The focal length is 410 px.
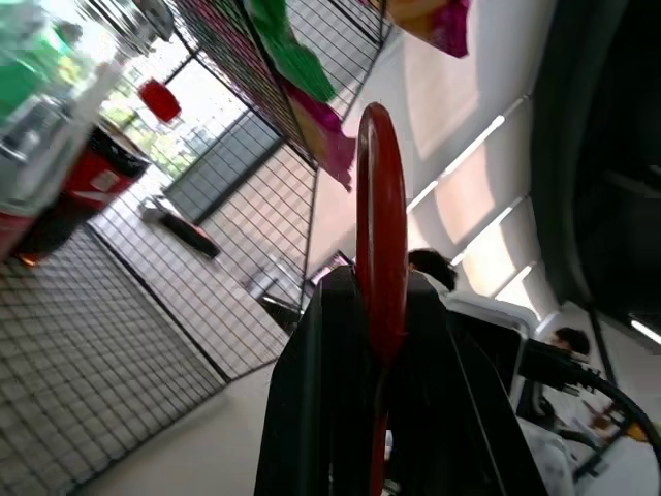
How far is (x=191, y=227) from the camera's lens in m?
0.68

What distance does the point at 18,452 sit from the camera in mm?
180

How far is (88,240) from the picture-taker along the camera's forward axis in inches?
15.77

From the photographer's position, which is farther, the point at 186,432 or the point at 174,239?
the point at 174,239

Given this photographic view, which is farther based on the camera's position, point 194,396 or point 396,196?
point 194,396

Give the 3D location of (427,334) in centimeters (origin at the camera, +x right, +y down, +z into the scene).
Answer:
(1.6, 1.4, 6.8)

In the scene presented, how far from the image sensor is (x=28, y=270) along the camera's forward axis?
0.29 m

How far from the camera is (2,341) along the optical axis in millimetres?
221

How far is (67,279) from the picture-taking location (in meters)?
0.32

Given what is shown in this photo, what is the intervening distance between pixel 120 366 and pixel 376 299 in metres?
0.28

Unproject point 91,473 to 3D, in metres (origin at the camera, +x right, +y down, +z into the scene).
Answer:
(-0.120, 0.113, 0.200)

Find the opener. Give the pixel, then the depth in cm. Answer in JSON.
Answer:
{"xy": [379, 227], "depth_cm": 6.6}

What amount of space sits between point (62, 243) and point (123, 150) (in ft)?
0.31

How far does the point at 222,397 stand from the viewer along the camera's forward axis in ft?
1.17

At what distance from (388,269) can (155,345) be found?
327 millimetres

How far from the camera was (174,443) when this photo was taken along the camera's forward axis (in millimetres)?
263

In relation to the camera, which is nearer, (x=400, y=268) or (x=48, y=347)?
(x=400, y=268)

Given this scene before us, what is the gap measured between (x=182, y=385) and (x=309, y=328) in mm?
295
